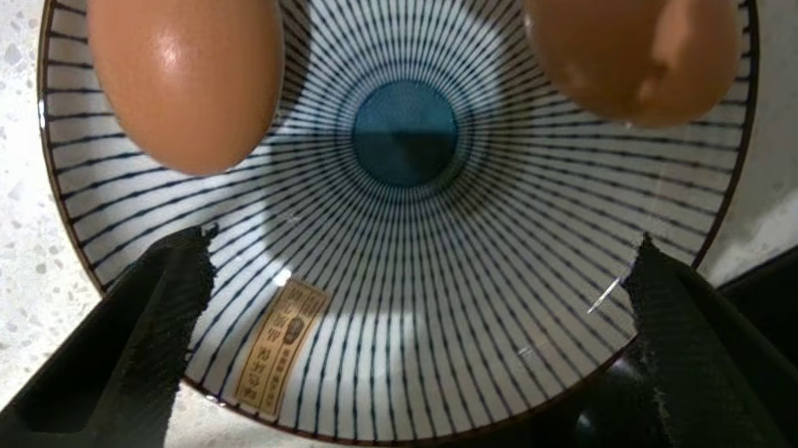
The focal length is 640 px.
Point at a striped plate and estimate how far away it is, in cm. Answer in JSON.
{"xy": [416, 349], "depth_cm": 19.7}
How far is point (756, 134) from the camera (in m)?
0.202
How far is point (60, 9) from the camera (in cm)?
13.9
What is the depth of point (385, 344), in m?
0.196
